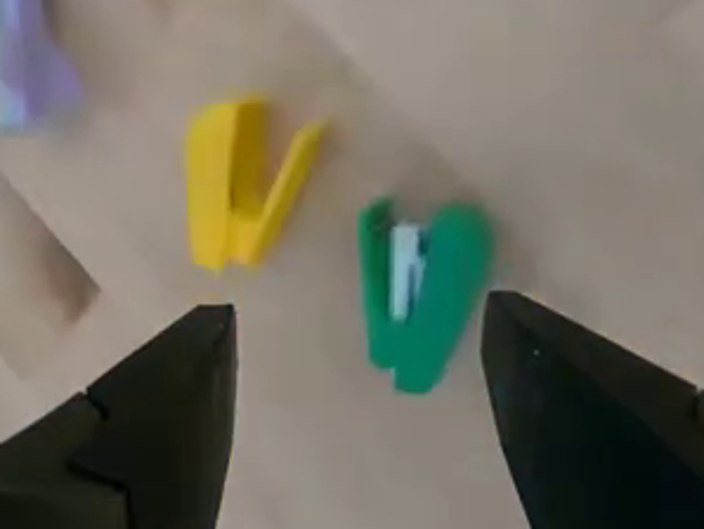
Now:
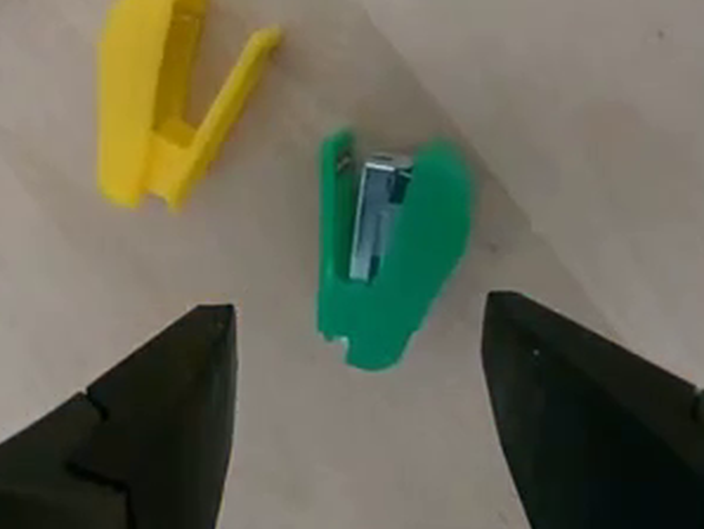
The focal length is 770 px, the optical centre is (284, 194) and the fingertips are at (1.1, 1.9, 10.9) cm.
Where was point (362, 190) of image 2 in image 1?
[395, 245]
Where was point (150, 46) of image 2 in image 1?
[222, 145]
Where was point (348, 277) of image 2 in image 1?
[391, 316]
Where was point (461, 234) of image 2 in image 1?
[481, 275]
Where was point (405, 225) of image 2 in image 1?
[431, 269]
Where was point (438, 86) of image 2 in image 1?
[455, 156]
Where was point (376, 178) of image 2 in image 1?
[406, 234]
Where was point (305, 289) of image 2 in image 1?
[359, 329]
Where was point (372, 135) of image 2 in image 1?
[406, 201]
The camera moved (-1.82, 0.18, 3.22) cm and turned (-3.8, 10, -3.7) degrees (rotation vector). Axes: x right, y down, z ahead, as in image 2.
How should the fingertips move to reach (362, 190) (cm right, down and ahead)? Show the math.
In image 1: (395, 245)
Lens distortion: small
Without the rotation = (395, 245) rotated by (3.8, -10, 3.7) degrees = (258, 196)
Disparity in x = 258 - 362 = -104 px
Pixels from centre = 258 - 284 = -26 px
Depth = (focal length * move right - pixels from centre * move ahead) / disparity = (770 * (-1.82) - (-26) * 3.22) / (-104) = (-1401.4 - (-83.72)) / (-104) = -1317.68 / (-104) = 12.7 cm
Right of the camera = (x - centre x) * depth / focal length = (362 - 284) * 12.7 / 770 = 1.3 cm
Down from the camera = (y - centre y) * depth / focal length = (190 - 194) * 12.7 / 770 = -0.1 cm
Offset = (right, down, depth) - fingertips = (1.3, -0.1, 12.7) - (1.1, 1.9, 10.9) = (0.2, -2.0, 1.8) cm
Between the fingers? no
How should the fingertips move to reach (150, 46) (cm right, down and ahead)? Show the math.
In image 1: (222, 145)
Lens distortion: small
Without the rotation = (222, 145) rotated by (3.8, -10, 3.7) degrees = (88, 83)
Disparity in x = 88 - 150 = -62 px
Pixels from centre = 88 - 284 = -196 px
Depth = (focal length * move right - pixels from centre * move ahead) / disparity = (770 * (-1.82) - (-196) * 3.22) / (-62) = (-1401.4 - (-631.12)) / (-62) = -770.28 / (-62) = 12.4 cm
Right of the camera = (x - centre x) * depth / focal length = (150 - 284) * 12.4 / 770 = -2.2 cm
Down from the camera = (y - centre y) * depth / focal length = (46 - 194) * 12.4 / 770 = -2.4 cm
Offset = (right, down, depth) - fingertips = (-2.2, -2.4, 12.4) - (1.1, 1.9, 10.9) = (-3.3, -4.3, 1.5) cm
Between the fingers? no
